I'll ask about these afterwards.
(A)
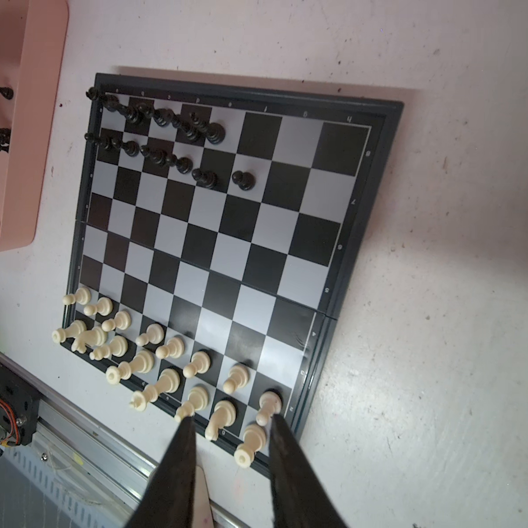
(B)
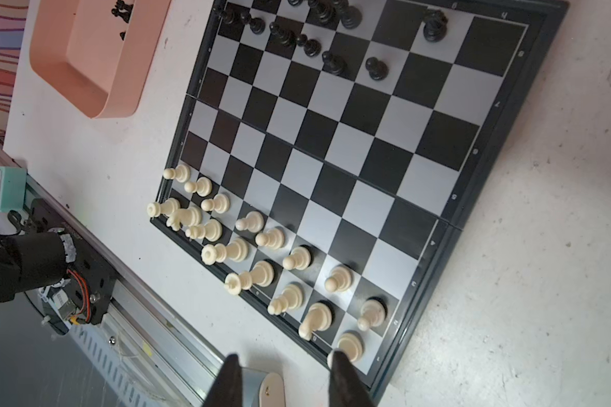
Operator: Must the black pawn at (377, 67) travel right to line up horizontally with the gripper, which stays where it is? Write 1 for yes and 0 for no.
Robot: 0
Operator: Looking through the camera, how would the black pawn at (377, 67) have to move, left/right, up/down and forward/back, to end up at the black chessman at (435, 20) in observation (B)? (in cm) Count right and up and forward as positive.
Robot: (3.2, 2.3, -1.4)
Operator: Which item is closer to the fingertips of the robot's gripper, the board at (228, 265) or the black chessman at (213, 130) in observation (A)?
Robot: board
